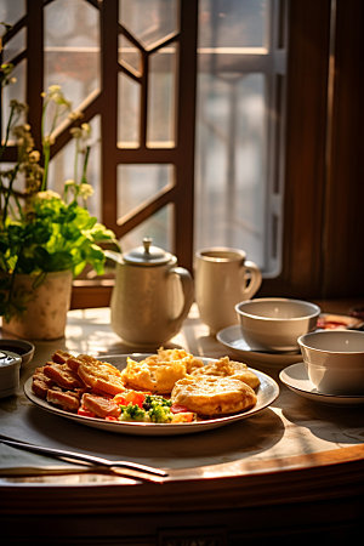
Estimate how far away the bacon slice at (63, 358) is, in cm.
146.0
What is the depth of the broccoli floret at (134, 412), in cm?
134.1
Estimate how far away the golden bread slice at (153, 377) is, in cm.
142.8
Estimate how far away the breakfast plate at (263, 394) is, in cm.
132.7
